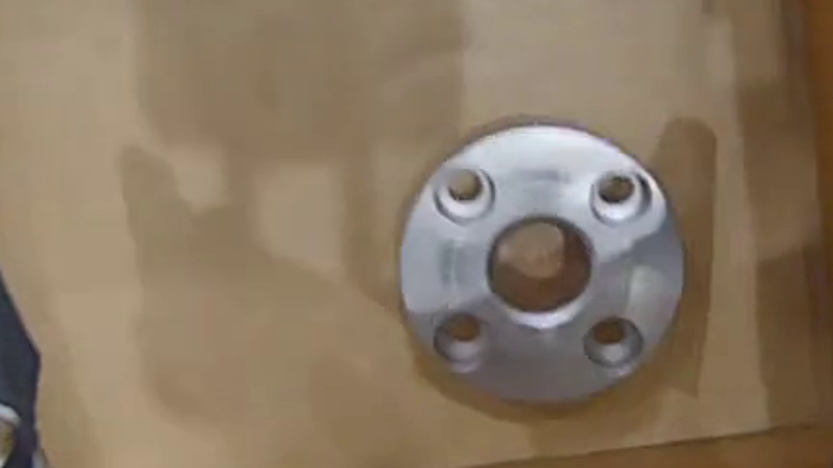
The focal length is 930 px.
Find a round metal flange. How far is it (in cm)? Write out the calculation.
Location: (542, 253)
Endpoints: (400, 265), (684, 265)
Span in pixels = 684 - 400 = 284 px
Actual span ≈ 5.6 cm
Depth = focal length * actual span / span in pixels = 930 * 5.6 / 284 = 18.3 cm
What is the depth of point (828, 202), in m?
0.189
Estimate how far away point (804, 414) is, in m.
0.208
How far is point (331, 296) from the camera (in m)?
0.211
